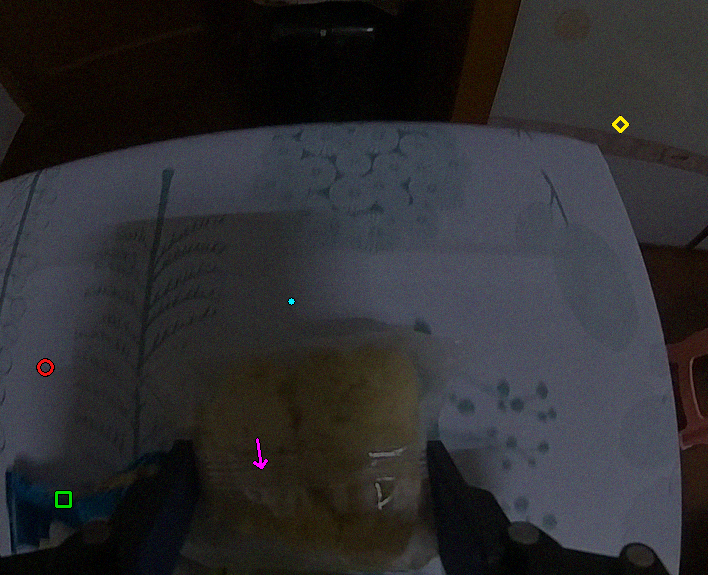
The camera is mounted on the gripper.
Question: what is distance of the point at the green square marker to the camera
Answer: 10.4 centimetres

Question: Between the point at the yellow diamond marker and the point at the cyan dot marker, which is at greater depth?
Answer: the point at the yellow diamond marker

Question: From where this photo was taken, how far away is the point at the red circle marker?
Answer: 13.4 centimetres

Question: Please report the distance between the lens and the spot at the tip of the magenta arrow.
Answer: 9.6 centimetres

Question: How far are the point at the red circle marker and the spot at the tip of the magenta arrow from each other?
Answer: 10.6 centimetres

